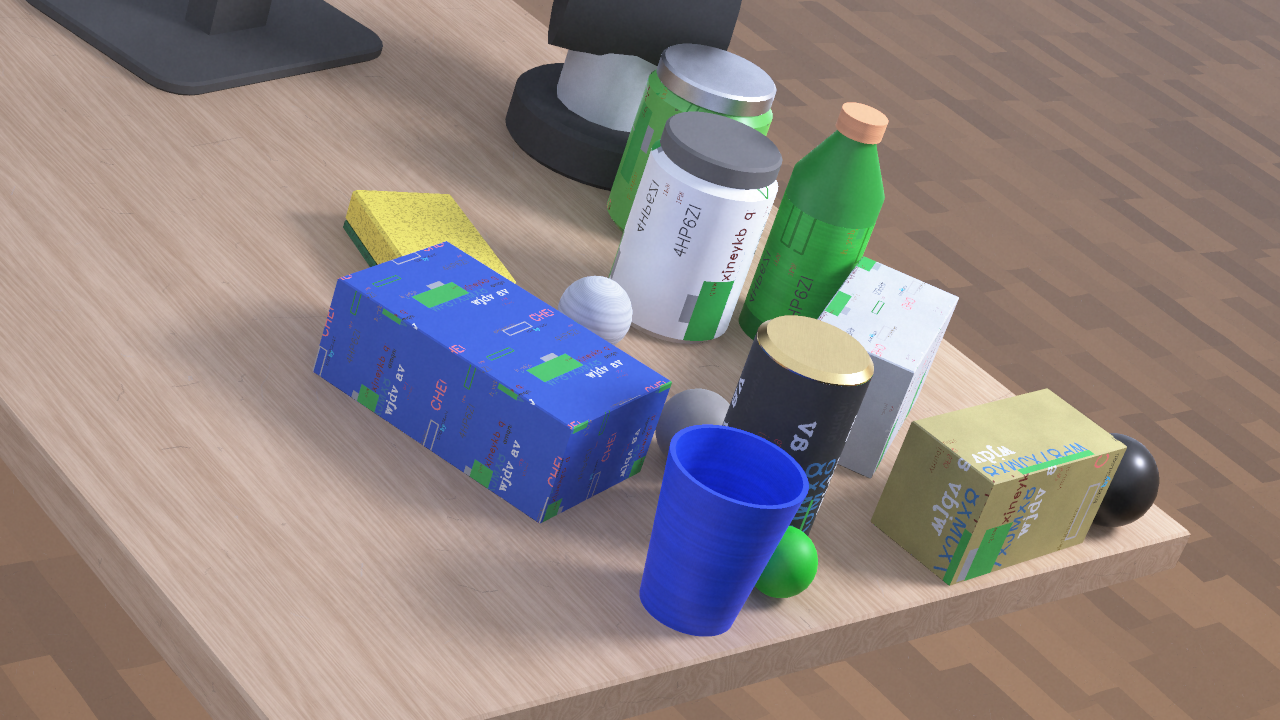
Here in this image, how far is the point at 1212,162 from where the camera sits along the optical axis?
4.235m

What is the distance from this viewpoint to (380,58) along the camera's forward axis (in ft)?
5.876

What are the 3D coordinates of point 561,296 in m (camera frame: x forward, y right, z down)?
(1.557, -0.049, -0.040)

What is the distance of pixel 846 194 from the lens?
152.8 cm

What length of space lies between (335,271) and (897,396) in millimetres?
345

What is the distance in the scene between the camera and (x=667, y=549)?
49.58 inches

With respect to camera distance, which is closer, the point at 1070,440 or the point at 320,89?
the point at 1070,440

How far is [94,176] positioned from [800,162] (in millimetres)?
433

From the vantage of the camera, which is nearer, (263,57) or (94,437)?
(94,437)

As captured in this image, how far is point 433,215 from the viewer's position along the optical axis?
1537mm

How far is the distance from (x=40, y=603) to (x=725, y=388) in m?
0.982

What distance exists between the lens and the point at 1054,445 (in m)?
1.424

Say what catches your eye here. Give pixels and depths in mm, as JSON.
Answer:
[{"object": "jar", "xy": [696, 226], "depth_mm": 1504}, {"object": "box", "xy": [997, 484], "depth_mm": 1366}]

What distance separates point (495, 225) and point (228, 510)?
0.416m

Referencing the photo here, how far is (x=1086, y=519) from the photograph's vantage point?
57.84 inches

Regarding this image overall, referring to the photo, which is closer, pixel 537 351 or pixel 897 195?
pixel 537 351

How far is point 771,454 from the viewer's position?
4.222 ft

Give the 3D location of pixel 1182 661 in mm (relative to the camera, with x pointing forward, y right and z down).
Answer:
(2787, 608, 338)
